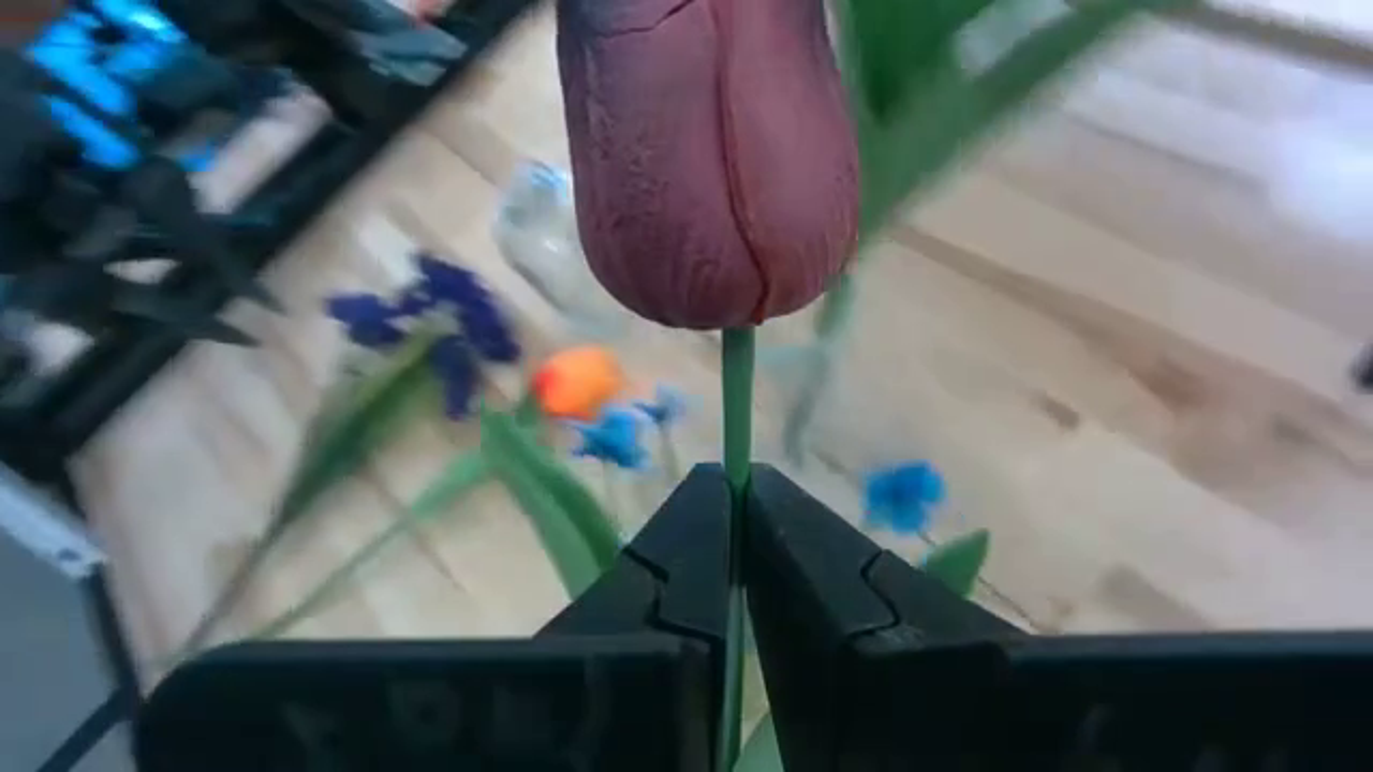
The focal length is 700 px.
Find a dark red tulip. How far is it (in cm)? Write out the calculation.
Pixel: (709, 159)
Endpoints: (573, 171), (855, 142)
Span in the image = √((855 - 573)² + (171 - 142)²) = 283 px
True span ≈ 3.7 cm
Depth = focal length × true span / span in the image = 700 × 3.7 / 283 = 9.2 cm
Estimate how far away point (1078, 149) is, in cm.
36.0
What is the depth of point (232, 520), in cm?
44.7
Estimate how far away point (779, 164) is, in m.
0.086
